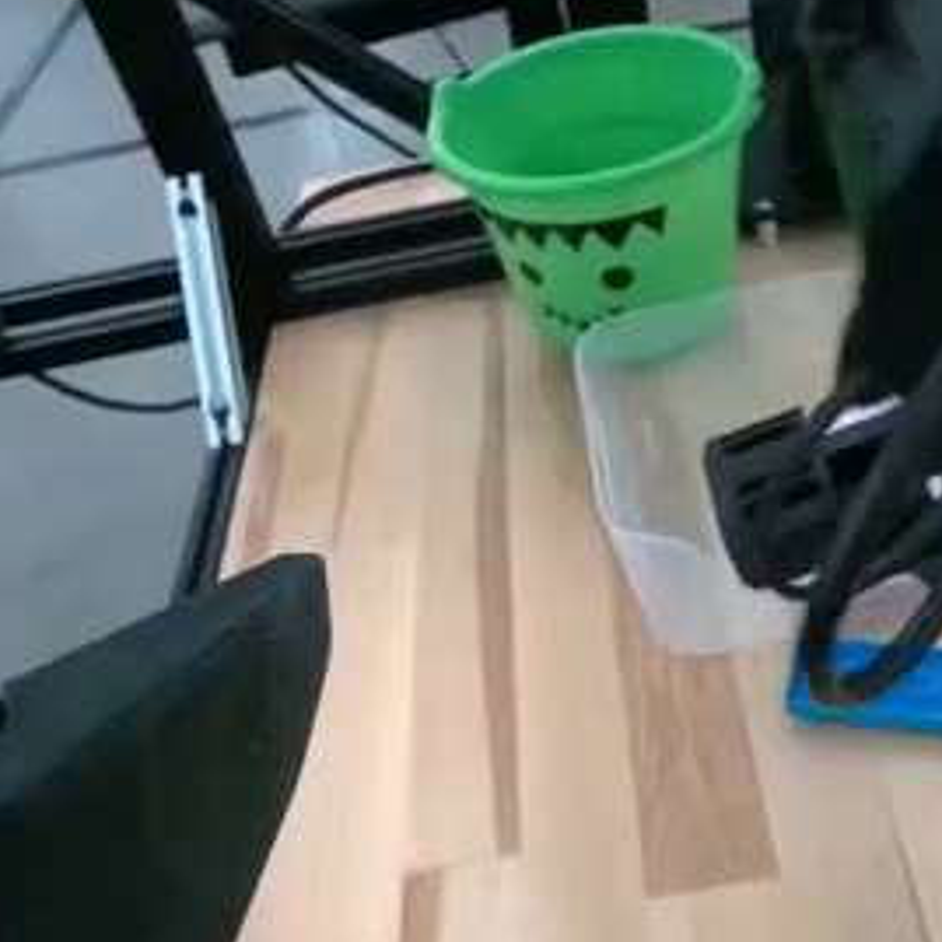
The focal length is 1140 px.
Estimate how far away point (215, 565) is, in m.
0.554
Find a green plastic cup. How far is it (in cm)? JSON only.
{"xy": [590, 127], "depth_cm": 64.8}
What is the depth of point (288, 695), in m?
0.097
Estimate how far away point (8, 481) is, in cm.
204.4
